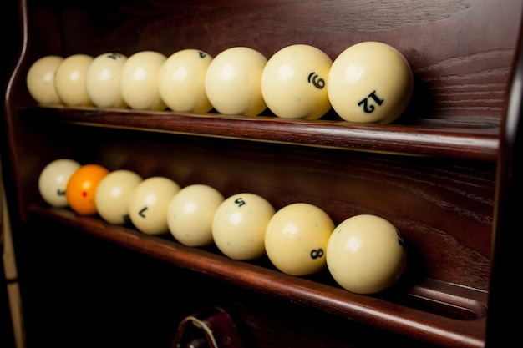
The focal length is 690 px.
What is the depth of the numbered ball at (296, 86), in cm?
62.8
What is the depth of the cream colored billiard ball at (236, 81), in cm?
66.4
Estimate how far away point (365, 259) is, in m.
0.608
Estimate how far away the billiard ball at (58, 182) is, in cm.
85.9
